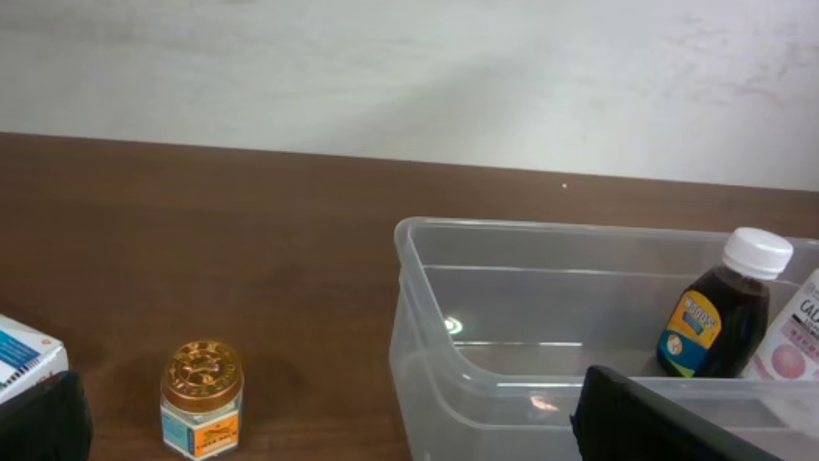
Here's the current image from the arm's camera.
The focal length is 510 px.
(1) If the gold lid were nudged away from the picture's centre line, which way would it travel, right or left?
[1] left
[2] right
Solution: [1]
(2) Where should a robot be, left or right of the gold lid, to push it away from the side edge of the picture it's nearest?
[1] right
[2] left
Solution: [2]
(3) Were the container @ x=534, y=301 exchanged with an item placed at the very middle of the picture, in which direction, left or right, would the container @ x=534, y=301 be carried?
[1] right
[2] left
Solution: [2]
